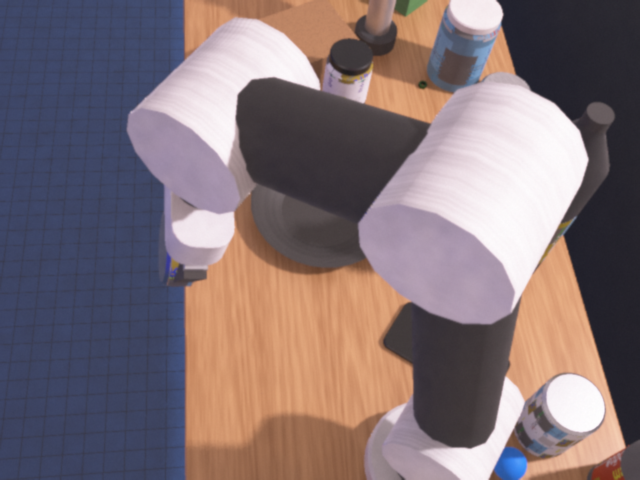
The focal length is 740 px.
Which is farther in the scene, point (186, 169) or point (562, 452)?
point (562, 452)

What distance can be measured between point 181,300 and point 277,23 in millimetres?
1047

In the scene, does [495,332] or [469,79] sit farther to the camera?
[469,79]

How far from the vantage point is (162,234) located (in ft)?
2.63

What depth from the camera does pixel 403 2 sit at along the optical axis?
125.8 cm

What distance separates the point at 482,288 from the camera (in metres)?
0.43

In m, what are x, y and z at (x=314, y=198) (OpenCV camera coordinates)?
(-0.004, -0.029, 0.507)

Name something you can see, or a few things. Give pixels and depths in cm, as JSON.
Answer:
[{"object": "can", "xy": [560, 415], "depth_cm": 82.5}, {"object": "ball", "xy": [511, 464], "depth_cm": 86.5}]

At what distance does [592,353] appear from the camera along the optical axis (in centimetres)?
98.9

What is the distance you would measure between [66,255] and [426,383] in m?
1.60

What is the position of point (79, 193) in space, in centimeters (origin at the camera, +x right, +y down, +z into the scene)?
(-69.0, -13.3, 211.8)

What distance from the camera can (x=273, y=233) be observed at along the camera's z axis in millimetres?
1017

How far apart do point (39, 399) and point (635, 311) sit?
137.3cm

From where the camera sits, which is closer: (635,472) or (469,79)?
(635,472)

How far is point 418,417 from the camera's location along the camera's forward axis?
0.69 meters

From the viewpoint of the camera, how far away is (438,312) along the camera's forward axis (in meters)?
0.48

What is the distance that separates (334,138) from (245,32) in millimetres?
134

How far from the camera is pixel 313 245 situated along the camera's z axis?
1026 millimetres
